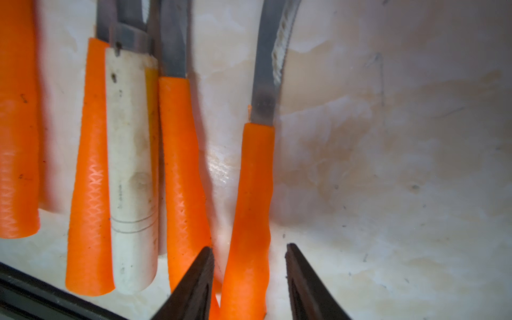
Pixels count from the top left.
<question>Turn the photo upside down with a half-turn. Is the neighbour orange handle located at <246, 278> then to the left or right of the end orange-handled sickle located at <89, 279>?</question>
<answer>left</answer>
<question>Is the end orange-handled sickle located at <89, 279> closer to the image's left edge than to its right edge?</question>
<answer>yes</answer>
